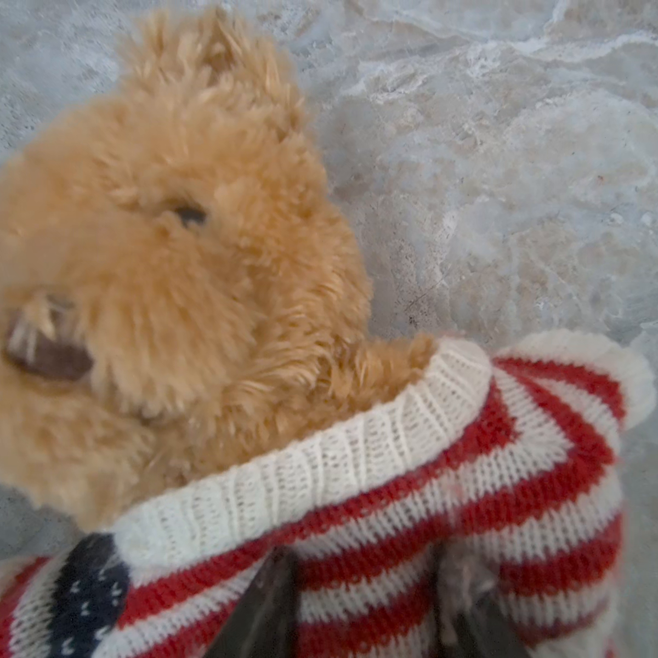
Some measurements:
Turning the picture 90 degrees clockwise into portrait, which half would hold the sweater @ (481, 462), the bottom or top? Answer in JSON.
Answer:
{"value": "bottom"}
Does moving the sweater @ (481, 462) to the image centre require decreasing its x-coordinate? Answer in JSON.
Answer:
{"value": "yes"}
